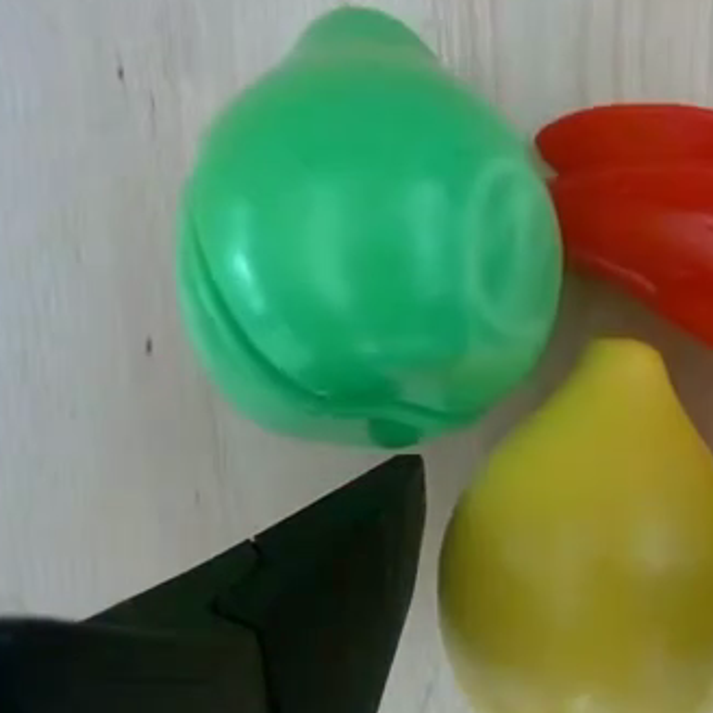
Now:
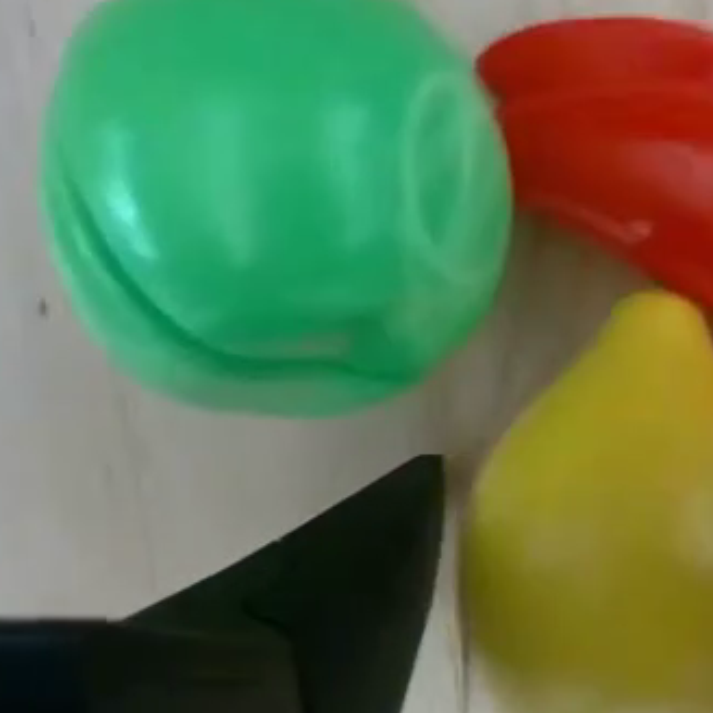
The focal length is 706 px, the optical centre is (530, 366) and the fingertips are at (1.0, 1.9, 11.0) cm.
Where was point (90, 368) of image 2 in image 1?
[190, 398]
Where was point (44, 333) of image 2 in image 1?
[152, 368]
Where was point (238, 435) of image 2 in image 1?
[315, 460]
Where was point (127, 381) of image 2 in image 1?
[227, 411]
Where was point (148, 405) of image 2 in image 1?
[241, 431]
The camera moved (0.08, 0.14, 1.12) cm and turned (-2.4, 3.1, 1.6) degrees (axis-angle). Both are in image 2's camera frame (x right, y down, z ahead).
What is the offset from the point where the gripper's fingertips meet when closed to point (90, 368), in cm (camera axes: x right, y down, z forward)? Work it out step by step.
Same point in image 1: (190, 398)
Lens distortion: small
Without the rotation = (190, 398) rotated by (2.4, -3.1, -1.6) degrees = (143, 379)
Disparity in x = 143 - 90 = 53 px
Pixels from centre = 143 - 530 = -387 px
Depth = (focal length × move right - pixels from centre × move ahead) / disparity = (706 × 0.08 - (-387) × 1.12) / 53 = (56.48 - (-433.44)) / 53 = 489.92 / 53 = 9.2 cm
Right of the camera = (x - centre x) × depth / focal length = (90 - 530) × 9.2 / 706 = -5.7 cm
Down from the camera = (y - centre y) × depth / focal length = (368 - 366) × 9.2 / 706 = 0.0 cm
From the fingertips = (right, down, depth) - fingertips = (-5.7, 0.0, 9.2) - (1.0, 1.9, 11.0) = (-6.7, -1.9, -1.8) cm
Between the fingers? no
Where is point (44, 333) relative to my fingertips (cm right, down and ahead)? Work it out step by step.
Same point in image 1: (152, 368)
Lens distortion: small
Without the rotation = (152, 368) rotated by (2.4, -3.1, -1.6) degrees = (101, 349)
Disparity in x = 101 - 44 = 57 px
Pixels from centre = 101 - 530 = -429 px
Depth = (focal length × move right - pixels from centre × move ahead) / disparity = (706 × 0.08 - (-429) × 1.12) / 57 = (56.48 - (-480.48)) / 57 = 536.96 / 57 = 9.4 cm
Right of the camera = (x - centre x) × depth / focal length = (44 - 530) × 9.4 / 706 = -6.5 cm
Down from the camera = (y - centre y) × depth / focal length = (333 - 366) × 9.4 / 706 = -0.4 cm
From the fingertips = (right, down, depth) - fingertips = (-6.5, -0.4, 9.4) - (1.0, 1.9, 11.0) = (-7.5, -2.3, -1.6) cm
Between the fingers? no
